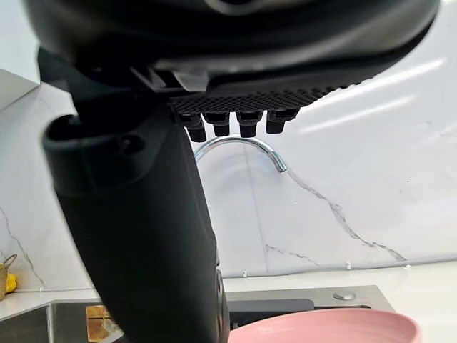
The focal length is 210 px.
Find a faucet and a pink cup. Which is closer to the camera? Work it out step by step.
Faucet: pixel (255, 144), depth ≈ 47.3 cm
Pink cup: pixel (338, 325), depth ≈ 21.9 cm
Comparison: 21.9 < 47.3
Closer: pink cup
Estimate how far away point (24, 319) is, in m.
0.496
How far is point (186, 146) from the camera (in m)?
0.066
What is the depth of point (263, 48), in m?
0.046
